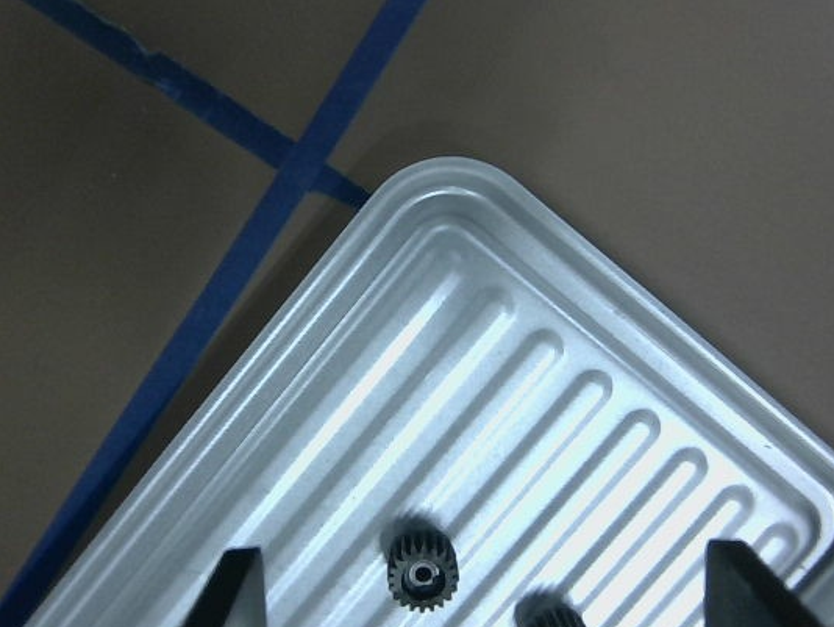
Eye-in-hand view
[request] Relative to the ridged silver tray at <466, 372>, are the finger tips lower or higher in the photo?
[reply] lower
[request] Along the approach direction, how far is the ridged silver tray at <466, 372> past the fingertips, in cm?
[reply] approx. 6.4 centimetres
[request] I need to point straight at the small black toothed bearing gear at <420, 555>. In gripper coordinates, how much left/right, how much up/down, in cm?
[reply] left 1.4 centimetres / down 2.4 centimetres
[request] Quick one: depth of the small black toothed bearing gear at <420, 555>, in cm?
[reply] approx. 21.5 centimetres
